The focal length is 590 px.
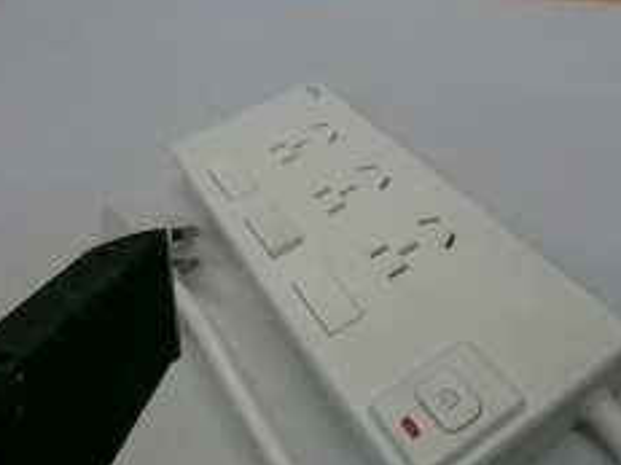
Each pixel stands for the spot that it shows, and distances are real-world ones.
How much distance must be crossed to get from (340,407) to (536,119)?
0.187 m

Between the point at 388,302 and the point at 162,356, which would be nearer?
the point at 162,356

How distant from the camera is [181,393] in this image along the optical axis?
0.734 ft

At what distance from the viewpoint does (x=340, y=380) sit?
0.183m

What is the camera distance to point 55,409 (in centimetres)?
7.0

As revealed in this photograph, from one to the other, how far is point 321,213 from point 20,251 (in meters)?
0.163

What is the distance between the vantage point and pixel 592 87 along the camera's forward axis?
0.295 m

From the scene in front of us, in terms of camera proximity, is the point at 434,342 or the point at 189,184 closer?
the point at 434,342

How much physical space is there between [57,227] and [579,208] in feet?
0.834

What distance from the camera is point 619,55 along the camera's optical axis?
31.0 centimetres

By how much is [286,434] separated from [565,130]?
194mm

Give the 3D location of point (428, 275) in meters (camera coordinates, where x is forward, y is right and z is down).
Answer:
(0.203, 0.042, 0.015)

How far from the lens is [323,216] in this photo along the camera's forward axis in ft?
0.775

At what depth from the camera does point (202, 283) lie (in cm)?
26.1

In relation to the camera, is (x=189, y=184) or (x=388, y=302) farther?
(x=189, y=184)

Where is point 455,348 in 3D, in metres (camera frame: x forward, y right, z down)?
(0.179, 0.045, 0.036)

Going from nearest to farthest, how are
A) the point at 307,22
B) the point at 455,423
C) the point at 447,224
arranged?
the point at 455,423 < the point at 447,224 < the point at 307,22

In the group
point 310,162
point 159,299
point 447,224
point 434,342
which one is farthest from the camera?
point 310,162

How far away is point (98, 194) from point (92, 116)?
0.086 m

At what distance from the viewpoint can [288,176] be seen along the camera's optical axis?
260mm

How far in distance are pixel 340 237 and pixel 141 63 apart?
271mm

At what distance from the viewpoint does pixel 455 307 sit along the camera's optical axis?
0.191m

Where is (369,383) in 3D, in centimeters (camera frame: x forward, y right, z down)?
(18.0, 1.9, 4.6)
